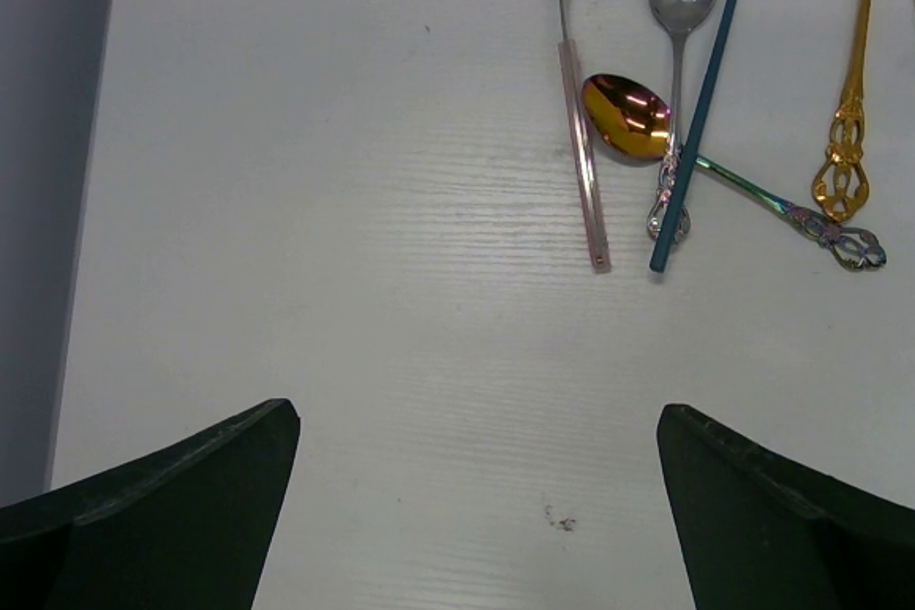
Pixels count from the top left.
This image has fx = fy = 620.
Is the teal stick near (x=699, y=114) positioned less than 4.8in from the arm's fingertips?

No.

Is the rainbow spoon near (x=632, y=116) positioned less than 10in from the arm's fingertips?

Yes.

Is the gold-handled utensil near (x=849, y=114) positioned less than 20in from the arm's fingertips?

Yes.

